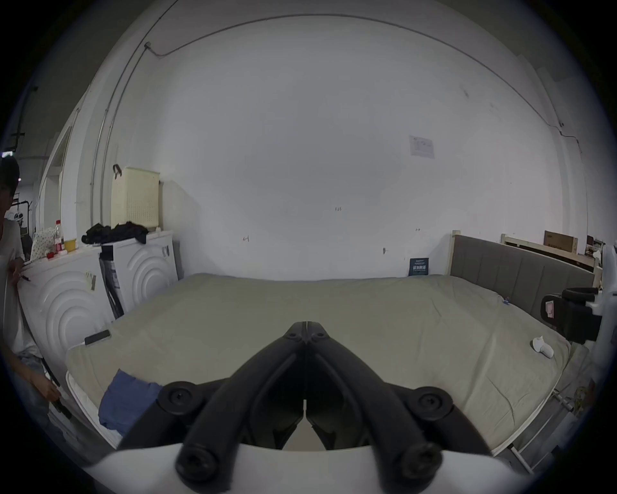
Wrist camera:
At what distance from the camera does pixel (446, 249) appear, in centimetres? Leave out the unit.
120.6
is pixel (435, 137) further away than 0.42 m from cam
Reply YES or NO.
YES.
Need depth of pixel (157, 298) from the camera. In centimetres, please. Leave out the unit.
77.1
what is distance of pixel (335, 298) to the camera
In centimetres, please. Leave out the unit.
90.4
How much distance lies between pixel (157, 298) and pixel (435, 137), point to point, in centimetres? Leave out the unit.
221.2
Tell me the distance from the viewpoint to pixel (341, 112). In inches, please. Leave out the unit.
41.5
